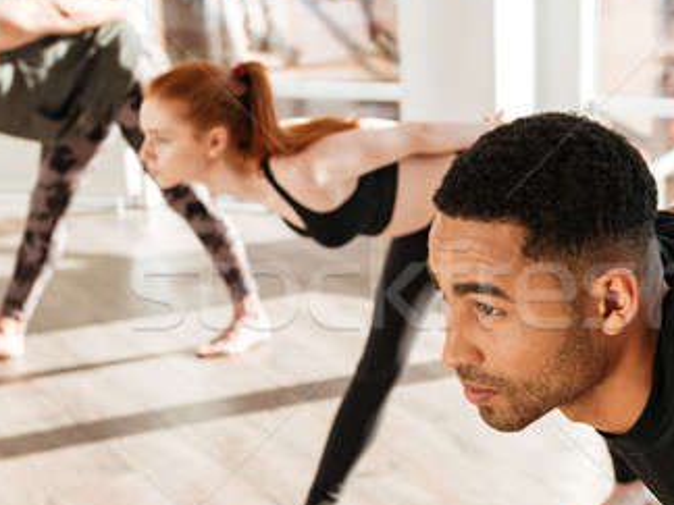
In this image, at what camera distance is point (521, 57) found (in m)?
3.85

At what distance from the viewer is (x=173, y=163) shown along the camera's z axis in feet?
6.99

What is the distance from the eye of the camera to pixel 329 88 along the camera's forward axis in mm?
4570

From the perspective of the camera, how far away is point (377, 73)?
4.56 m

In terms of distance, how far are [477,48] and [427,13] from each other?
0.66ft

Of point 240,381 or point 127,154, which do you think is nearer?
point 240,381

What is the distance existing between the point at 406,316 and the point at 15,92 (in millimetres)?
1344

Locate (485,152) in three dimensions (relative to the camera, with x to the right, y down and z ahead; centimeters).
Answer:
(12, -8, 97)

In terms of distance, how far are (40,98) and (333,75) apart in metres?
1.81

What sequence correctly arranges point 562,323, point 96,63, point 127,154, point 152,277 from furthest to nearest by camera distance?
point 127,154, point 152,277, point 96,63, point 562,323

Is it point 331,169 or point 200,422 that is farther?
point 200,422

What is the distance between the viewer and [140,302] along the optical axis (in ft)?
12.2

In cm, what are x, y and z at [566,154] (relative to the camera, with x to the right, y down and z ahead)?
(18, -8, 93)

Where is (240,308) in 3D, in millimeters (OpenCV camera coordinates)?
(-258, 151, 3305)

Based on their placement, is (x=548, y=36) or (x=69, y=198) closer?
(x=69, y=198)

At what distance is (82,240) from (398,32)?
135cm

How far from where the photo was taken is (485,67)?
377 cm

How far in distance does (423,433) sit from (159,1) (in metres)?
2.70

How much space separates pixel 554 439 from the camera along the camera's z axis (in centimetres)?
259

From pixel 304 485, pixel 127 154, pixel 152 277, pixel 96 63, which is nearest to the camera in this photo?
pixel 304 485

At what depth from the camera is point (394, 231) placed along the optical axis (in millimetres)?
2059

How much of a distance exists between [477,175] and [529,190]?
0.05 m

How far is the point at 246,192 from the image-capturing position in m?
2.10
